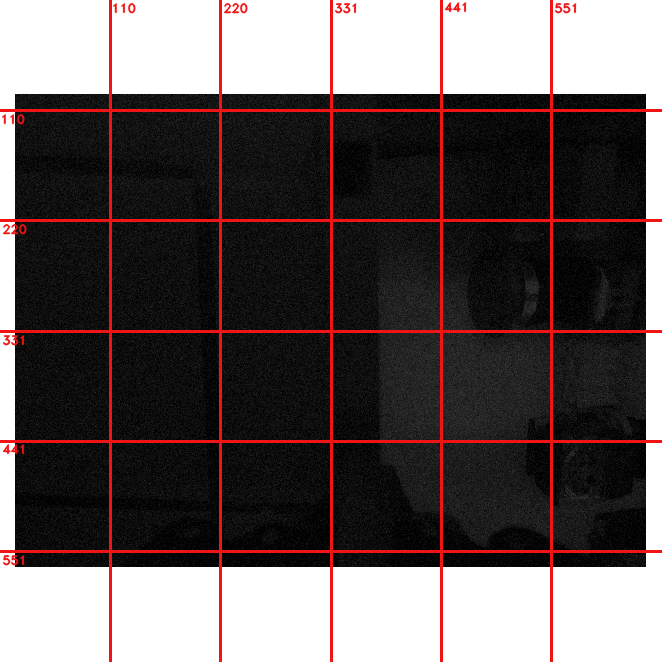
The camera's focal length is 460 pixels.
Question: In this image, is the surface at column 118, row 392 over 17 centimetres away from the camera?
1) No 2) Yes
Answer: 2)

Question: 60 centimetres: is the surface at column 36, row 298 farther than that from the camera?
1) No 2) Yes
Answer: 1)

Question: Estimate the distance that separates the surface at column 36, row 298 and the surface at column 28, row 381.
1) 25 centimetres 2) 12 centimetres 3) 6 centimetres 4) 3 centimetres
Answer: 3)

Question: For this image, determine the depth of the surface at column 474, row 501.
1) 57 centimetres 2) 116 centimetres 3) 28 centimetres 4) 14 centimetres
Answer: 3)

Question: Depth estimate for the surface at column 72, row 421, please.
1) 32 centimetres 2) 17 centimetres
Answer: 1)

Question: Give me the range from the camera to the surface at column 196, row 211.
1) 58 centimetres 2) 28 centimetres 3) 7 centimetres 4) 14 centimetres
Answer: 2)

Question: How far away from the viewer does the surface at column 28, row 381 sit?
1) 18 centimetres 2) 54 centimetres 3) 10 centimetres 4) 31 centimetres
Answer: 4)

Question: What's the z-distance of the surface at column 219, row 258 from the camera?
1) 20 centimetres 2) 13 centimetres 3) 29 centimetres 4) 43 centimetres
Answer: 3)

